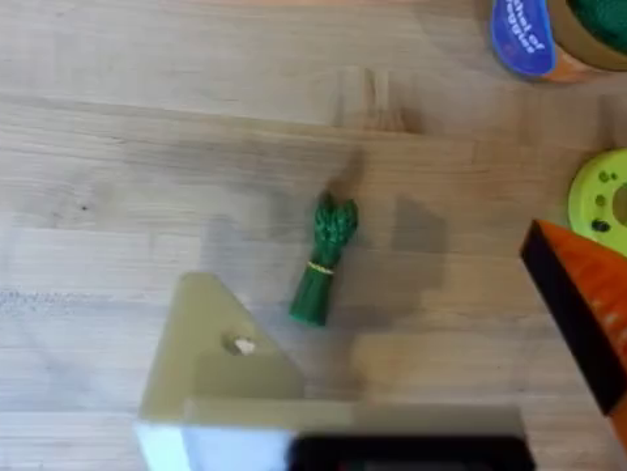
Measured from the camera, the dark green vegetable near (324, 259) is 35.3 centimetres away.
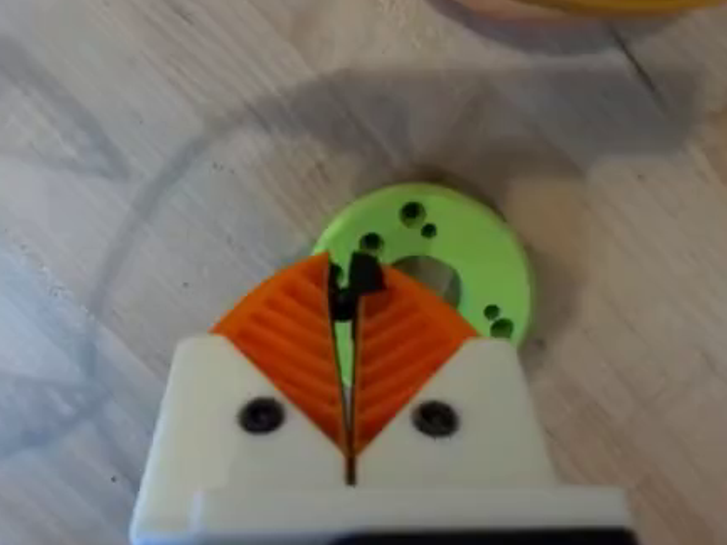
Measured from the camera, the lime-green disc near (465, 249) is 23.6 centimetres away.
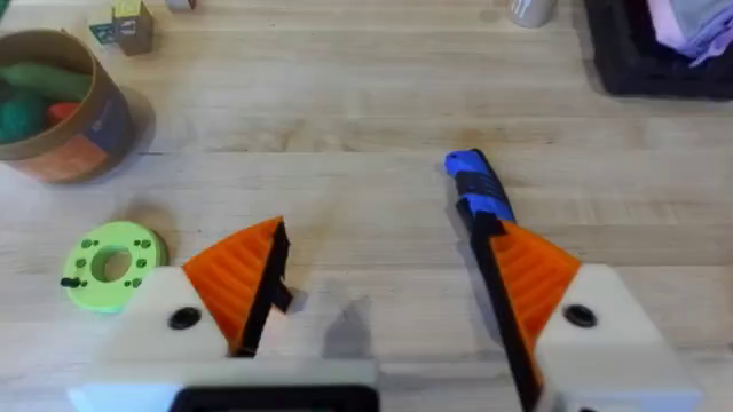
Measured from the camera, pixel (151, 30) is 55.2 centimetres away.
